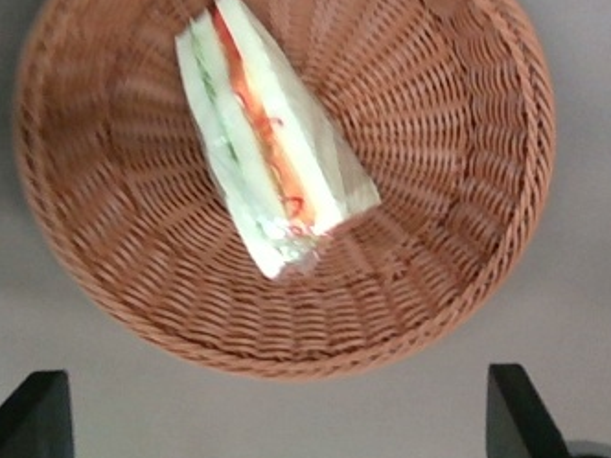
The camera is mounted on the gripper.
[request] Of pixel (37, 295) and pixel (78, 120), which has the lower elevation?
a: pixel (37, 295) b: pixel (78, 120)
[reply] a
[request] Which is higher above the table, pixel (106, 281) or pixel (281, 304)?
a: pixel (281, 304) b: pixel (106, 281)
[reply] b
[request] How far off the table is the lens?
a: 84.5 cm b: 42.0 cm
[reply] b
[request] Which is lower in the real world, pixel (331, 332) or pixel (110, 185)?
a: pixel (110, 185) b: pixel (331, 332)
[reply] a
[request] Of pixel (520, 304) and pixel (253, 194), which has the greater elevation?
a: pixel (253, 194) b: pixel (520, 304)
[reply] a
